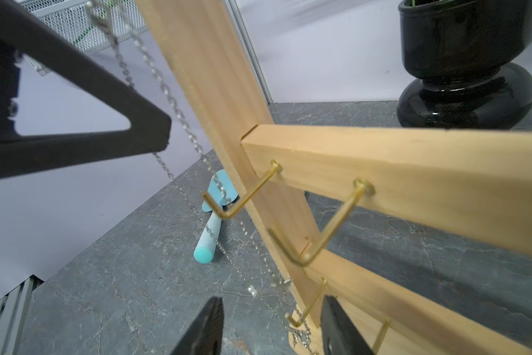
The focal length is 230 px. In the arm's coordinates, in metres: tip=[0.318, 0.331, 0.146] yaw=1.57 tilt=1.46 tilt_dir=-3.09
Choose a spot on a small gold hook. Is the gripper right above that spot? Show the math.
Small gold hook: at (275, 168)
Going straight down, the gripper lands: below the picture
Error right in the picture ≈ 0.018 m
Error up in the picture ≈ 0.037 m
Picture right, in the arm's axes = (cos(yaw), sin(yaw)) = (cos(1.57), sin(1.57)) = (0.001, 1.000)
Picture up, in the arm's axes = (-sin(yaw), cos(yaw)) = (-1.000, 0.001)
Move = error right × picture right + error up × picture up = 0.018 × (0.001, 1.000) + 0.037 × (-1.000, 0.001) = (-0.037, 0.018) m
Goal = tip + move = (0.318, 0.331) + (-0.037, 0.018) = (0.281, 0.349) m
Distance to move = √((-0.037)² + 0.018²) = 0.041 m
Lined up (within 0.02 m)? 0.041 ≥ 0.02, so no
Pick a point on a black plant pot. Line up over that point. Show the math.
Black plant pot: at (463, 35)
Going straight down, the gripper lands: below the picture
Error right in the picture ≈ 0.158 m
Error up in the picture ≈ 0.140 m
Picture right, in the arm's axes = (cos(yaw), sin(yaw)) = (cos(1.57), sin(1.57)) = (0.001, 1.000)
Picture up, in the arm's axes = (-sin(yaw), cos(yaw)) = (-1.000, 0.001)
Move = error right × picture right + error up × picture up = 0.158 × (0.001, 1.000) + 0.140 × (-1.000, 0.001) = (-0.140, 0.158) m
Goal = tip + move = (0.318, 0.331) + (-0.140, 0.158) = (0.178, 0.489) m
Distance to move = √((-0.140)² + 0.158²) = 0.211 m
Lined up before moving (within 0.02 m)? 0.211 ≥ 0.02, so no
